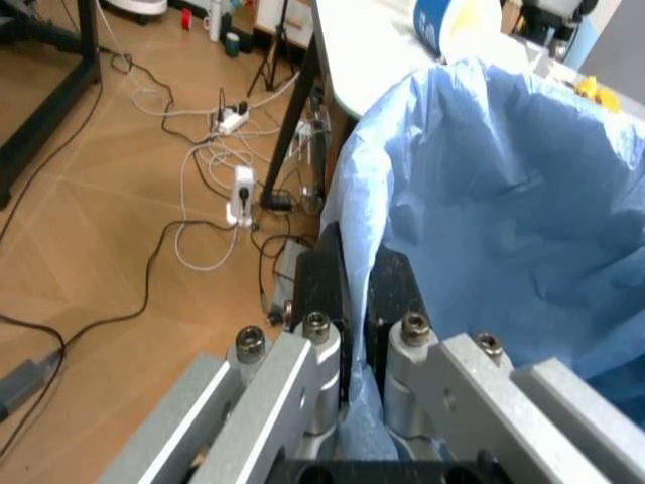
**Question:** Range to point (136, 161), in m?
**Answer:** Roughly 1.270 metres from the viewpoint.

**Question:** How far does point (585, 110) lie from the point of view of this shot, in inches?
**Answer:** It's about 6.1 inches away.

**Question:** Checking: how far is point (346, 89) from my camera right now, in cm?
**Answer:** Estimated at 27.1 centimetres.

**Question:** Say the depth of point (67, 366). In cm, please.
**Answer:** 78.8 centimetres.

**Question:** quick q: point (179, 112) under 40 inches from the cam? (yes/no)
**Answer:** no

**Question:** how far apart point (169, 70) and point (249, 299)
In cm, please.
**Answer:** ~122.2 centimetres

